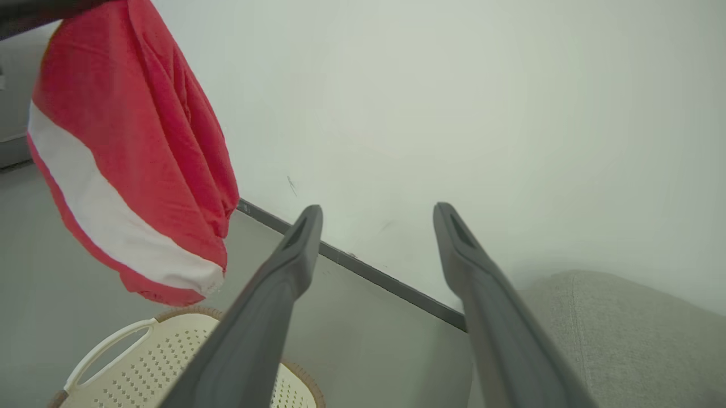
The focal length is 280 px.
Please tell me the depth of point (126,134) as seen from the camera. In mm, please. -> approx. 169 millimeters
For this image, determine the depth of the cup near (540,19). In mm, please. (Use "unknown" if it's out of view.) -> unknown
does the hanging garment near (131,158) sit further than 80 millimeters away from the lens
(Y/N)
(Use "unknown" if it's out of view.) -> Y
